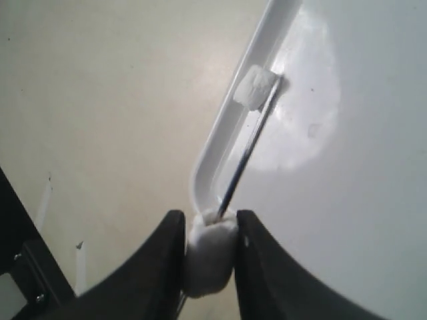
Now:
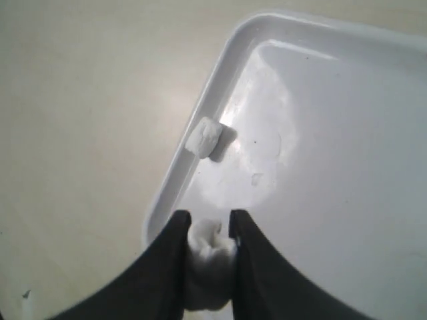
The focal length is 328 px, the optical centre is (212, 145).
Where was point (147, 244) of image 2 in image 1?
[195, 198]
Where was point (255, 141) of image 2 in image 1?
[312, 89]
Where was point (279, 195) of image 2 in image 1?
[339, 147]
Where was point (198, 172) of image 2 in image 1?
[247, 125]
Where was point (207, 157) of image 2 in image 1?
[257, 108]
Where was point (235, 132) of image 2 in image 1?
[289, 80]
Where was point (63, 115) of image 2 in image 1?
[105, 73]
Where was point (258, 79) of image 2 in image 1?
[317, 19]
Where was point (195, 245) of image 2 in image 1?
moved
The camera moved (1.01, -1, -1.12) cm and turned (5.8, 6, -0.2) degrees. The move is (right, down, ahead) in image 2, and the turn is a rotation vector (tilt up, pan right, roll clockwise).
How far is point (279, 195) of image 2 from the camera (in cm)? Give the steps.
Match in image 1: (339, 147)
Lens distortion: small
With the camera's turn undone = (339, 147) rotated by (-5.8, -6, 0.2) degrees = (301, 180)
Parallax in x = 301 - 279 = 22 px
Pixels from centre = 301 - 212 = 89 px
Depth = (focal length × move right - pixels from centre × move ahead) / parallax = (328 × 1.01 - 89 × (-1.12)) / 22 = (331.28 - (-99.68)) / 22 = 430.96 / 22 = 19.6 cm
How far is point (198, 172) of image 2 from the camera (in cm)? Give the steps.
Match in image 1: (247, 125)
Lens distortion: small
With the camera's turn undone = (247, 125) rotated by (-5.8, -6, 0.2) degrees = (212, 158)
Parallax in x = 212 - 198 = 14 px
Pixels from centre = 212 - 212 = 0 px
Depth = (focal length × move right - pixels from centre × move ahead) / parallax = (328 × 1.01 - 0 × (-1.12)) / 14 = (331.28 - 0) / 14 = 331.28 / 14 = 23.7 cm
